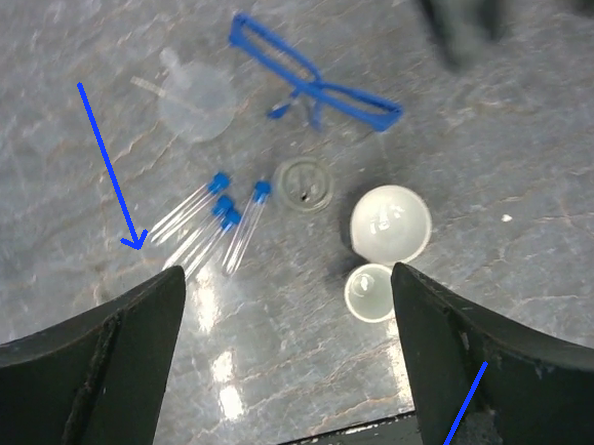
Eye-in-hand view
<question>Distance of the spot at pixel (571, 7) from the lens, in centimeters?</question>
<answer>35.4</answer>
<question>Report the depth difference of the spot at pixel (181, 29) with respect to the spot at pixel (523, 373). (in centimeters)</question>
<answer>26.8</answer>
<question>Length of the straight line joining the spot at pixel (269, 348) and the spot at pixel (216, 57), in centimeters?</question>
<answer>25.0</answer>
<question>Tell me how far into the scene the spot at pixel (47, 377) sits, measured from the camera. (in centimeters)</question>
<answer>6.6</answer>
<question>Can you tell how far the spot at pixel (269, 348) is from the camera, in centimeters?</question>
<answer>34.4</answer>
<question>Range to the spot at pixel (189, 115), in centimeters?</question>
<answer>33.5</answer>
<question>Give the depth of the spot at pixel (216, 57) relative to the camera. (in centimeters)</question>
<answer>33.6</answer>
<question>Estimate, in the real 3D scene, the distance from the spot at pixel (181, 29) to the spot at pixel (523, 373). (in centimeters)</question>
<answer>35.3</answer>
